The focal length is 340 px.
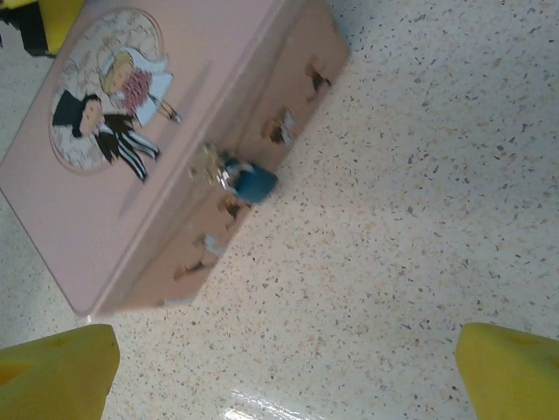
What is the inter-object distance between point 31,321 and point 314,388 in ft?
1.07

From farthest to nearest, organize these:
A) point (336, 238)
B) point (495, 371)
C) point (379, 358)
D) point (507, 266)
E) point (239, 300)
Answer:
point (239, 300) > point (336, 238) > point (379, 358) > point (507, 266) > point (495, 371)

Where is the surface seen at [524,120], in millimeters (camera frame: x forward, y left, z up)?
(187, -135, 51)

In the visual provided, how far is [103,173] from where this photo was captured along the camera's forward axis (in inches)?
8.24

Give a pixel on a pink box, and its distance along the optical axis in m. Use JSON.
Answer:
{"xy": [131, 131], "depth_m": 0.203}

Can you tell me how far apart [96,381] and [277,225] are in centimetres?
17.1

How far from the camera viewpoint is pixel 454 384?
182 millimetres

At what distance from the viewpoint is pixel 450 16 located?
0.705 feet

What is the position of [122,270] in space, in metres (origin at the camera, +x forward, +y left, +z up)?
(0.190, 0.088, -0.032)

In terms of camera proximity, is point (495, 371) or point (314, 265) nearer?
point (495, 371)

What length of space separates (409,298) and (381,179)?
7.5 centimetres

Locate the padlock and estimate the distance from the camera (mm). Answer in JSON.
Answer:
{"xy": [253, 182], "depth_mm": 214}

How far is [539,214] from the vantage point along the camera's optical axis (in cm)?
17.7

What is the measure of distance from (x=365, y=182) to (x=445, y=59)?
0.09 metres

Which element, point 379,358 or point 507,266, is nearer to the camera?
point 507,266

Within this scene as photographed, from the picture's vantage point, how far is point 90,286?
0.20m

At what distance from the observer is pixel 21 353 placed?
0.07 m

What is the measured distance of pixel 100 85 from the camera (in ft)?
0.74

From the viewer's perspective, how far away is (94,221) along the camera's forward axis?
20.6cm
